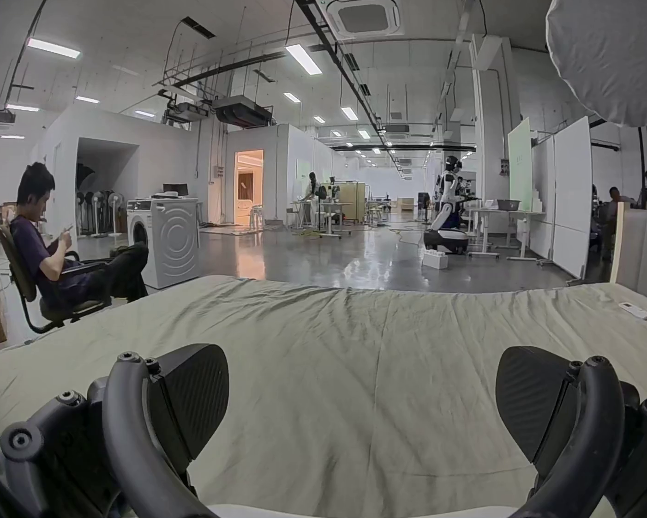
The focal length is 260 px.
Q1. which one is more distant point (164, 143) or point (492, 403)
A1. point (164, 143)

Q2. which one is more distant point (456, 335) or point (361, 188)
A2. point (361, 188)

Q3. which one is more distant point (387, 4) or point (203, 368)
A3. point (387, 4)

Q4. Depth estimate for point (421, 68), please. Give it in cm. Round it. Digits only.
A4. 534

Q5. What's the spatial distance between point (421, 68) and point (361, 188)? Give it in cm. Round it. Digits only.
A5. 379

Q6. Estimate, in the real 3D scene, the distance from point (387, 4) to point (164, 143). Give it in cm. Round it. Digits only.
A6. 655

